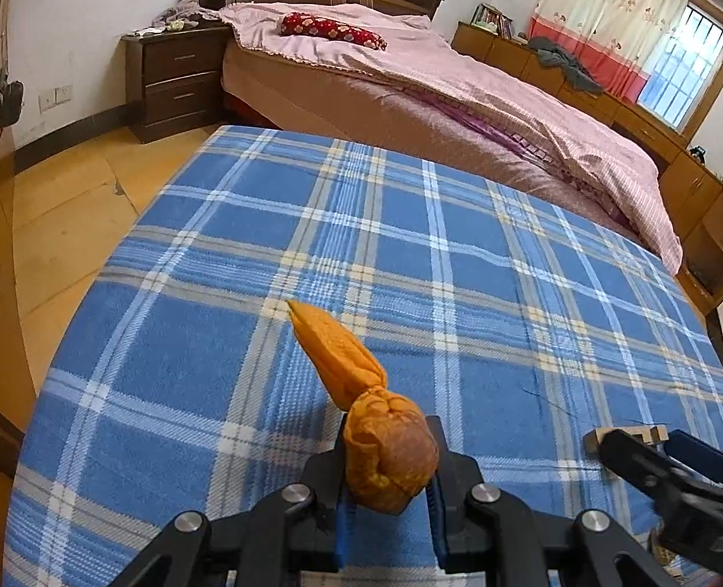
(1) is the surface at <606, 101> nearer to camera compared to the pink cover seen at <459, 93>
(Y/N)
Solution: N
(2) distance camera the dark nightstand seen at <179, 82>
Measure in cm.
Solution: Depth: 123.2 centimetres.
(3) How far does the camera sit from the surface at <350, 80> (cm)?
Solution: Around 98.6 centimetres.
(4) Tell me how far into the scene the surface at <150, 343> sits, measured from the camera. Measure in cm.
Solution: Maybe 14.1 centimetres.
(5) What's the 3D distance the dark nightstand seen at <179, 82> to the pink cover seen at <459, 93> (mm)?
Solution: Roughly 1192 millimetres in a straight line.
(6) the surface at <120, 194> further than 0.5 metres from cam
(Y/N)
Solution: Y
